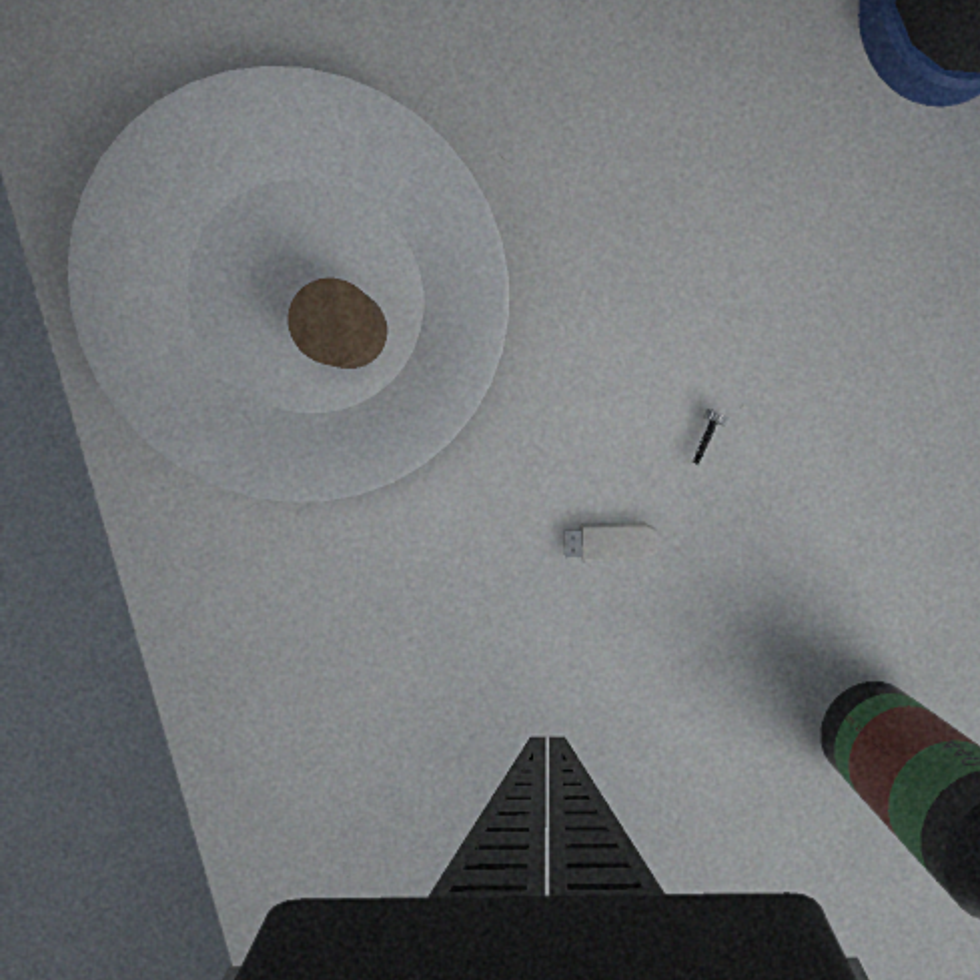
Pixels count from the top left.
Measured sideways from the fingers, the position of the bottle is 0.172 m right.
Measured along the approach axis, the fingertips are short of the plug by 0.145 m.
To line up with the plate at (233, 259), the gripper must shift left.
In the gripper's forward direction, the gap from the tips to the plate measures 0.150 m.
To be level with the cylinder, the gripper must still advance 0.125 m.
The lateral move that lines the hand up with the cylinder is 0.093 m left.
